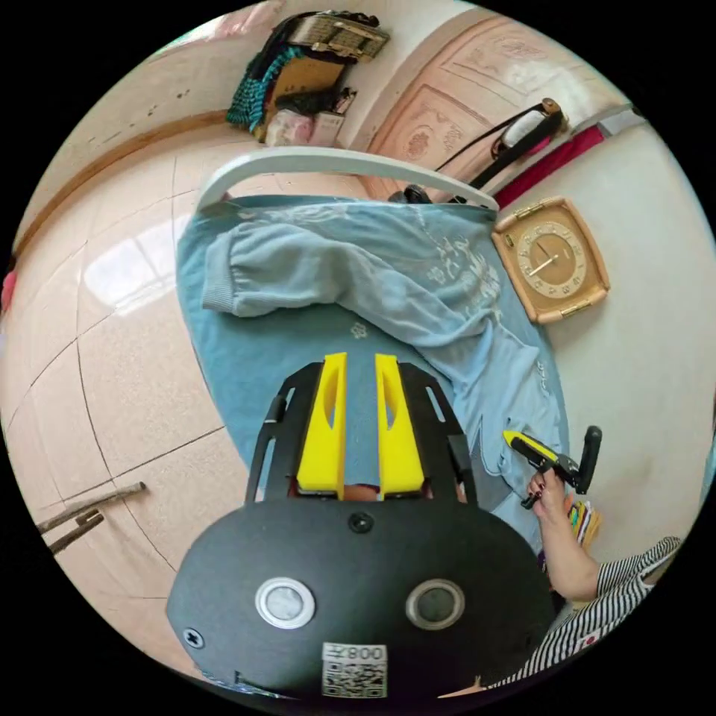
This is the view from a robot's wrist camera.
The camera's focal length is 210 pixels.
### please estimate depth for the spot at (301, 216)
approximately 35.4 cm

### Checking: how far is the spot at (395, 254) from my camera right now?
approximately 46.3 cm

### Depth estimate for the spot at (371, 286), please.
approximately 36.7 cm

